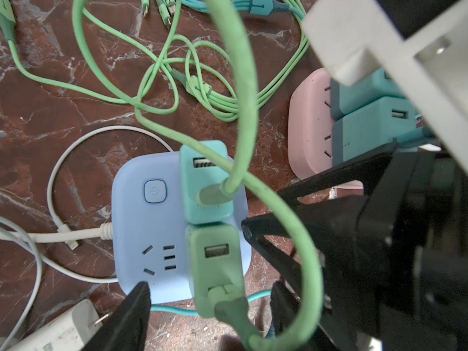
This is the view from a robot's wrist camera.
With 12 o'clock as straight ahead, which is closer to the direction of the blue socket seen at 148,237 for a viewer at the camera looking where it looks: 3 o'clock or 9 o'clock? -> 9 o'clock.
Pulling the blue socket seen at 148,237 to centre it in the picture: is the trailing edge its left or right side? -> Left.
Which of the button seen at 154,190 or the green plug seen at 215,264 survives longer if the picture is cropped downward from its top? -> The green plug.
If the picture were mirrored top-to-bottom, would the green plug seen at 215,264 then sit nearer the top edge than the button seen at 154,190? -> Yes.
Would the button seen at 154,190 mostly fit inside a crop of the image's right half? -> No.
